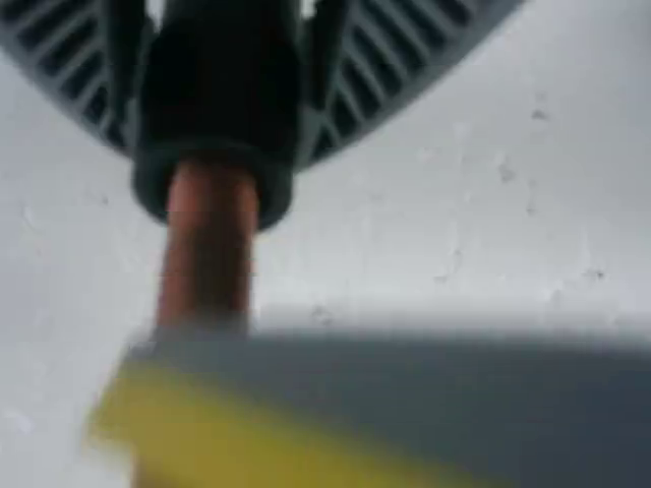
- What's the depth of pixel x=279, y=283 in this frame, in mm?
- That's 266 mm.
